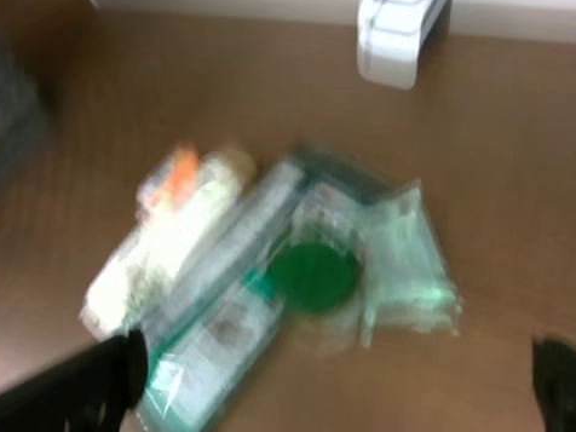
Does the green lid at column 311, row 272 measure wider than 2.6 cm across?
yes
